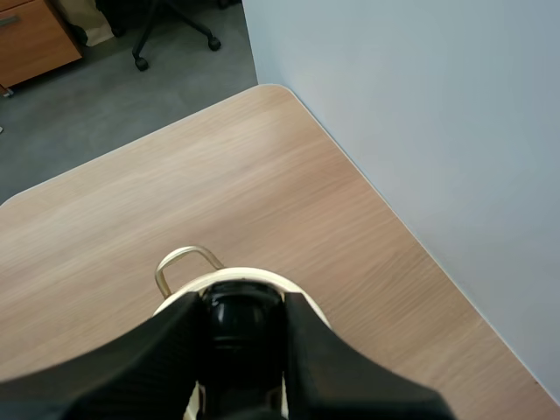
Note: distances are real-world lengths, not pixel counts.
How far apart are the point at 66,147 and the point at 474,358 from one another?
164.7cm

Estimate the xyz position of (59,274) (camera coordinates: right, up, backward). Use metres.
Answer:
(-0.262, -0.071, -0.394)

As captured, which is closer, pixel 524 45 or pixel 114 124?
pixel 524 45

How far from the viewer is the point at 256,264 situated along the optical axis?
37.2 cm

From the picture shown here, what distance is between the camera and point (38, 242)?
1.373 ft

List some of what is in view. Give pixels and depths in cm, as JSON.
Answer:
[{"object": "car", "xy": [241, 318], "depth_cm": 10.3}]

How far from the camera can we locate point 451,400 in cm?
29.0

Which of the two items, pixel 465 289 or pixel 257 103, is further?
pixel 257 103

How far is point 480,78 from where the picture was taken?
0.635 feet

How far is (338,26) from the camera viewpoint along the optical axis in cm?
30.3

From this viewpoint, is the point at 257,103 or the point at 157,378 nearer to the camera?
the point at 157,378

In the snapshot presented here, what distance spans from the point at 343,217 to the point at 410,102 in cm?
15.8

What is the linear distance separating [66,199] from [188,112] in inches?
43.53

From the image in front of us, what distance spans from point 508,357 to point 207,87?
59.54 inches

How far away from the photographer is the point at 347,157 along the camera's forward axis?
427mm

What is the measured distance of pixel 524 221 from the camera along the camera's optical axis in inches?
8.51

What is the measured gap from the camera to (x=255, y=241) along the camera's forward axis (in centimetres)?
38.6

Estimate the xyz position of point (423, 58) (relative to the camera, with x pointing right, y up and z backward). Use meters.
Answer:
(0.095, 0.105, -0.227)
